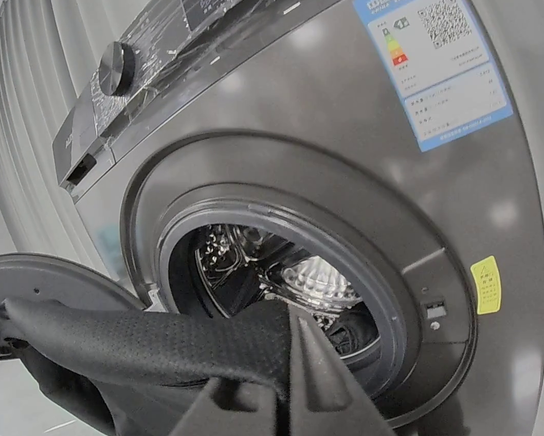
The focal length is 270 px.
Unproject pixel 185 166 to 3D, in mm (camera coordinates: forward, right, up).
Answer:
(264, -90, 52)

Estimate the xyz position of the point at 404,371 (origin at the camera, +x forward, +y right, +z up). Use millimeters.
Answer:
(256, 139, -170)

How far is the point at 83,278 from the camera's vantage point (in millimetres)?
348

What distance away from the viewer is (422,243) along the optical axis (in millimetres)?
191

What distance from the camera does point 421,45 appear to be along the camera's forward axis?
0.13 metres

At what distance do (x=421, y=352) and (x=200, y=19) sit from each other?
1.196ft

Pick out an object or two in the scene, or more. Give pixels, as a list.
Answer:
- black garment (142, 350)

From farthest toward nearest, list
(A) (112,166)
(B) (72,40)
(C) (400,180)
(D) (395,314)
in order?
(B) (72,40) > (A) (112,166) > (D) (395,314) > (C) (400,180)

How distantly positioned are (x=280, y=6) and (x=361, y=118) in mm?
98

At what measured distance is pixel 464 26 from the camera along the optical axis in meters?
0.11

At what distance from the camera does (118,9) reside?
2.504 ft

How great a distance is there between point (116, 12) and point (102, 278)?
1.05 m

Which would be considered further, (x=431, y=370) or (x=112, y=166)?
(x=112, y=166)

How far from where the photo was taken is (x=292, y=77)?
17.1cm

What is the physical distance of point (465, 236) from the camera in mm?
168

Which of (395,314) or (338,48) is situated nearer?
(338,48)

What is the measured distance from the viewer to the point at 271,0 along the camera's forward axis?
0.15 metres

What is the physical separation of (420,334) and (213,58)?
1.007ft
